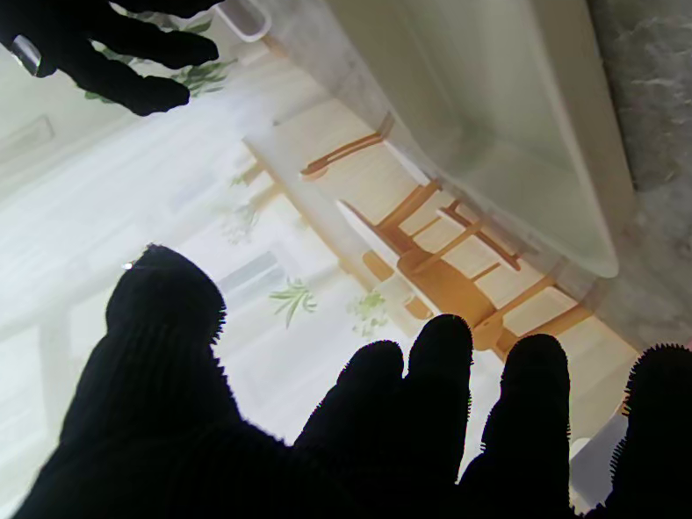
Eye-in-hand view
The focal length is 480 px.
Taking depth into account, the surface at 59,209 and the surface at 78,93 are 301mm apart.
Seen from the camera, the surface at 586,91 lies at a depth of 188mm.
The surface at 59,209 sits 863mm from the camera.
